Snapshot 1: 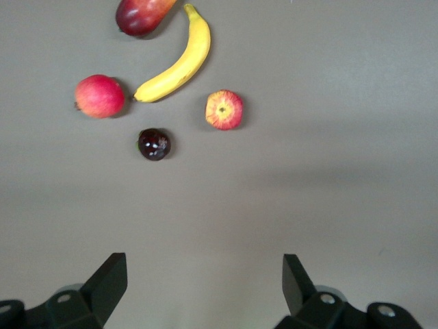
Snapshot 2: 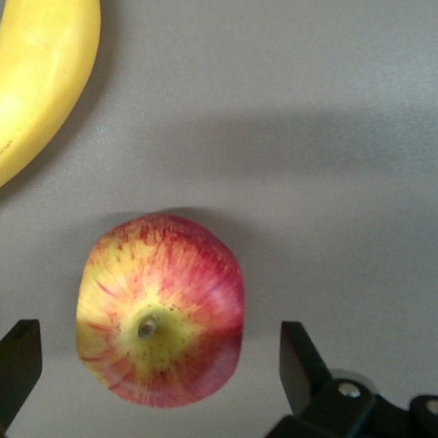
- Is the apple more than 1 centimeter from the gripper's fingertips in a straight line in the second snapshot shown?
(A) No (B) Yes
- B
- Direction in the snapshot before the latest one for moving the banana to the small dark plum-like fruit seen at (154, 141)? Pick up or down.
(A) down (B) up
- A
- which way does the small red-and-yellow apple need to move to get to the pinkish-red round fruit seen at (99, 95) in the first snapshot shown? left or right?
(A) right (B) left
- B
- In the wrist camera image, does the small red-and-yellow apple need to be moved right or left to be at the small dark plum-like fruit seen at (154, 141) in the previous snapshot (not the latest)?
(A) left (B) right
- A
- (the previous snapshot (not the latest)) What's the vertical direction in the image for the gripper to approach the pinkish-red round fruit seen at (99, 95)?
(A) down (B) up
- B
